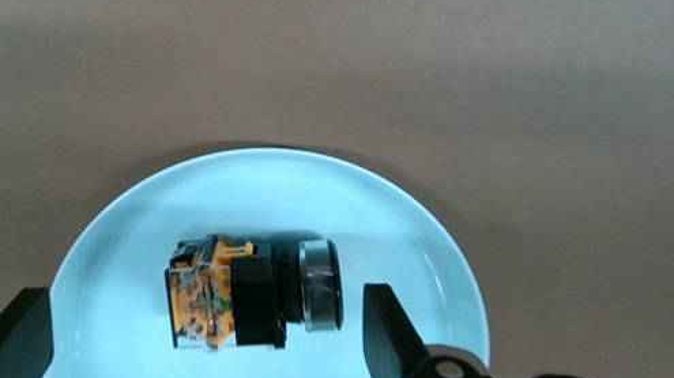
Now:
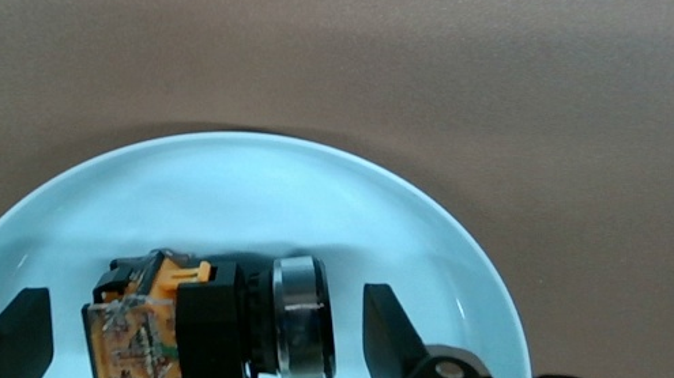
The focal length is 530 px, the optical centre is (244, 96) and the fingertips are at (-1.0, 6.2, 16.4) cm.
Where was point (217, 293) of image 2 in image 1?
[259, 262]
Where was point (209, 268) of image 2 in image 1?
[252, 246]
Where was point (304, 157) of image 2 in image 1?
[321, 167]
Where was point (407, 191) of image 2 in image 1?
[396, 192]
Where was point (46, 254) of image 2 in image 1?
[131, 238]
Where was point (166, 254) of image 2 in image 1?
[219, 238]
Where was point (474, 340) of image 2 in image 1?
[448, 311]
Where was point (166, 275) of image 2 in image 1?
[221, 251]
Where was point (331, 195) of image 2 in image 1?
[341, 194]
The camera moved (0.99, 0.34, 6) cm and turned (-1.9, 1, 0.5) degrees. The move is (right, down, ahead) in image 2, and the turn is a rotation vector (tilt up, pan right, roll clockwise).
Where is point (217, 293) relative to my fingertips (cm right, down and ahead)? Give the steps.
In image 1: (259, 262)
Lens distortion: small
With the camera's turn undone = (259, 262) rotated by (1.9, -1, -0.5) degrees = (251, 243)
Disparity in y = 243 − 293 = -50 px
Pixels from centre = 243 − 96 = 147 px
Depth = (focal length × move down − pixels from centre × move ahead) ÷ disparity = (530 × 0.34 − 147 × 6) ÷ (-50) = (180.2 − 882) ÷ (-50) = -701.8 ÷ (-50) = 14.0 cm
Right of the camera = (x − centre x) × depth ÷ focal length = (217 − 244) × 14.0 ÷ 530 = -0.7 cm
Down from the camera = (y − centre y) × depth ÷ focal length = (293 − 96) × 14.0 ÷ 530 = 5.2 cm
From the fingertips = (right, down, depth) − fingertips = (-0.7, 5.2, 14.0) − (-1.0, 6.2, 16.4) = (0.3, -1.0, -2.4) cm
Would closing now pinch that exact spot? maybe
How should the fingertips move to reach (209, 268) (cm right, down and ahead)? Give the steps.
In image 1: (252, 246)
Lens distortion: small
With the camera's turn undone = (252, 246) rotated by (1.9, -1, -0.5) degrees = (244, 227)
Disparity in y = 227 − 268 = -41 px
Pixels from centre = 227 − 96 = 131 px
Depth = (focal length × move down − pixels from centre × move ahead) ÷ disparity = (530 × 0.34 − 131 × 6) ÷ (-41) = (180.2 − 786) ÷ (-41) = -605.8 ÷ (-41) = 14.8 cm
Right of the camera = (x − centre x) × depth ÷ focal length = (209 − 244) × 14.8 ÷ 530 = -1.0 cm
Down from the camera = (y − centre y) × depth ÷ focal length = (268 − 96) × 14.8 ÷ 530 = 4.8 cm
From the fingertips = (right, down, depth) − fingertips = (-1.0, 4.8, 14.8) − (-1.0, 6.2, 16.4) = (0.0, -1.4, -1.6) cm
Would closing now pinch that exact spot? maybe
